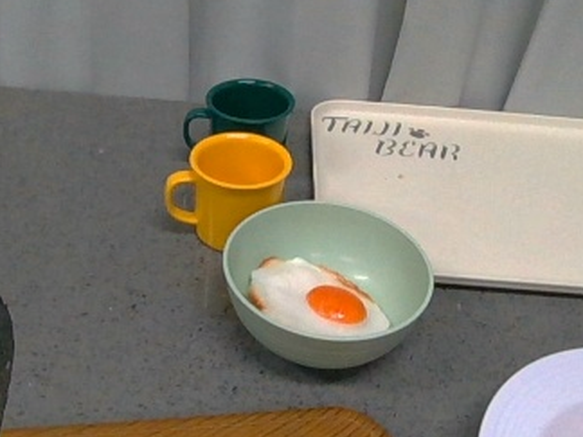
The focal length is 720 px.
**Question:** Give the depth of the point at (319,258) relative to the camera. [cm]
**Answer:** Approximately 52.2 centimeters.

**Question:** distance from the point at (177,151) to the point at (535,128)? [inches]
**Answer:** Approximately 14.7 inches.

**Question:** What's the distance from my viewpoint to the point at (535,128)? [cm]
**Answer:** The depth is 76.4 centimeters.

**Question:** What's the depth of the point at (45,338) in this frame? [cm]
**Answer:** I'd estimate 46.5 centimeters.

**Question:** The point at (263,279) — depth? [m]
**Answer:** The depth is 0.490 meters.

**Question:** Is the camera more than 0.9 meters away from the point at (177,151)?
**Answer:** no

